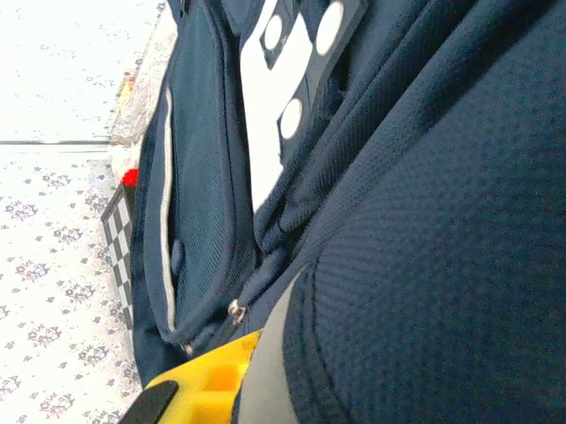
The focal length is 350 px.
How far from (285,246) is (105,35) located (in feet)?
1.689

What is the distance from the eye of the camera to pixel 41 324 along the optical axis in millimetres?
584

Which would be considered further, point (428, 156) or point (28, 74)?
point (28, 74)

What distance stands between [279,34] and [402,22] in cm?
7.2

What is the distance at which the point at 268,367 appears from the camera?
0.068 m

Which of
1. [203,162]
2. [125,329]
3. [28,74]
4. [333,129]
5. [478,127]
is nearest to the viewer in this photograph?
[478,127]

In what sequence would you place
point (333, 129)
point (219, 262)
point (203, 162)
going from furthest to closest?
point (203, 162) → point (219, 262) → point (333, 129)

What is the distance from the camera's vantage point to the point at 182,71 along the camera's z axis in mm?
246

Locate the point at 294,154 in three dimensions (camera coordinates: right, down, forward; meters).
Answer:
(0.004, -0.021, 0.127)

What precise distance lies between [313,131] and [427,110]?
44mm

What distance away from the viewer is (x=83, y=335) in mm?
613

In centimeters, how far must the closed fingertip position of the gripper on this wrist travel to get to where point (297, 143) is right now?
6.8

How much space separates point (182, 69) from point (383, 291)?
237 mm

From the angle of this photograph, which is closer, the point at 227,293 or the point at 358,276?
the point at 358,276

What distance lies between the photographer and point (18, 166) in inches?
25.50

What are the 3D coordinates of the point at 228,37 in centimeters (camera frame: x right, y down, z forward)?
(-3.3, -10.3, 20.2)

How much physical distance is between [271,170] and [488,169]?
0.310 feet

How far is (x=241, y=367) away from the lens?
0.233 feet

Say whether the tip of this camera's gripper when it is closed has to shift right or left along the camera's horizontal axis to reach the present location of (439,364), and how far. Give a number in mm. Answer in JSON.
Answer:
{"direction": "right", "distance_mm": 22}

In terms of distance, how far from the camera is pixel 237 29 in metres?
0.198

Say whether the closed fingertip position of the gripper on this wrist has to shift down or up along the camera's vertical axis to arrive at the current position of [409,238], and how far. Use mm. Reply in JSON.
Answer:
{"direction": "up", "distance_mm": 31}

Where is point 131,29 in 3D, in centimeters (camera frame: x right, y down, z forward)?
(-22.3, -26.7, 49.8)

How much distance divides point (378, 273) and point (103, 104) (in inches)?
27.89

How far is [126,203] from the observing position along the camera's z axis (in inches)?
20.83

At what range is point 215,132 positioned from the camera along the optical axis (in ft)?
0.598

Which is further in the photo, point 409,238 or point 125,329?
point 125,329

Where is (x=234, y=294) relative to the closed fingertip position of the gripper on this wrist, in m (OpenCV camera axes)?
(-0.024, 0.004, 0.070)
